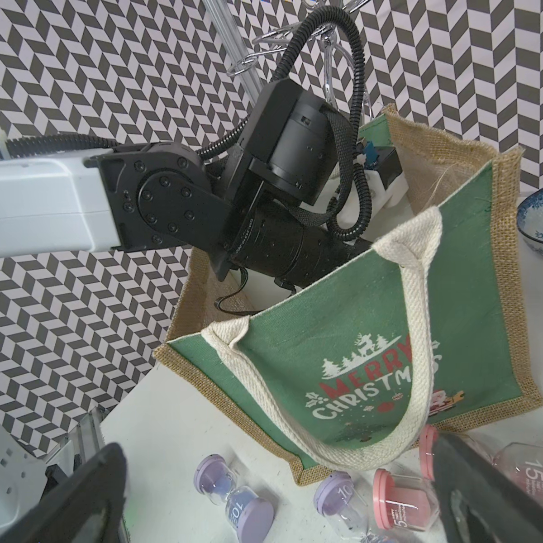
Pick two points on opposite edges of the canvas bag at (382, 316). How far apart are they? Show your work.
Physical span ≈ 25.1 cm
Opposite edges: (237, 424), (514, 219)
Span in pixels = √((514 − 237)² + (424 − 219)²) = 345 px
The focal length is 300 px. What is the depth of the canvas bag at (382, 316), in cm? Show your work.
Depth = focal length × physical span ÷ span in pixels = 300 × 25.1 ÷ 345 = 21.8 cm
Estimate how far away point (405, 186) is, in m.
0.30
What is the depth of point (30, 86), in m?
0.51
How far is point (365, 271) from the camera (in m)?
0.18
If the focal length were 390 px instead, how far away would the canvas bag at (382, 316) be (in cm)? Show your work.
Depth = focal length × physical span ÷ span in pixels = 390 × 25.1 ÷ 345 = 28.4 cm
